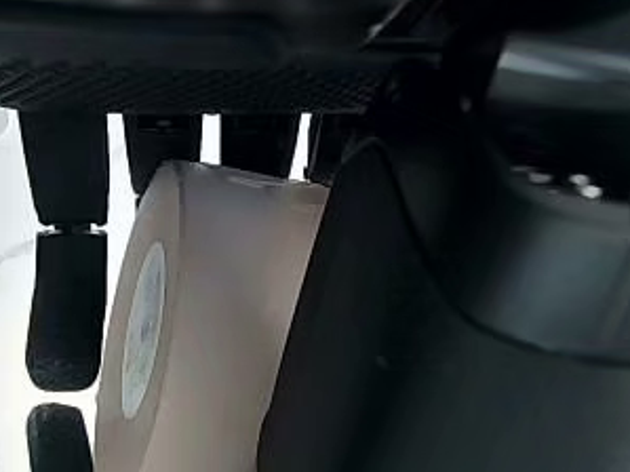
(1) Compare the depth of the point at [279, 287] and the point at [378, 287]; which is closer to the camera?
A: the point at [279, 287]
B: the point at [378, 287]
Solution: B: the point at [378, 287]
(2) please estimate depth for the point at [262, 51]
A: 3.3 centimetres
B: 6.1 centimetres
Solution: B: 6.1 centimetres
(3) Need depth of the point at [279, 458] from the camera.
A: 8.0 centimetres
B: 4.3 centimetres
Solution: A: 8.0 centimetres
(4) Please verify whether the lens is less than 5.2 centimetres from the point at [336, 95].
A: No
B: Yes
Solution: A: No
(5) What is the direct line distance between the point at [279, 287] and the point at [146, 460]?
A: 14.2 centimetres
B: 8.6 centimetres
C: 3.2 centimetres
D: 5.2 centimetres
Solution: C: 3.2 centimetres
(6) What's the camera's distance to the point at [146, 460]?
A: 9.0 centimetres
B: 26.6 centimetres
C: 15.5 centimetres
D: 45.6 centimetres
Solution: A: 9.0 centimetres
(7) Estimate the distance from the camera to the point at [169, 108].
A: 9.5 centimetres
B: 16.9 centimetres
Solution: A: 9.5 centimetres
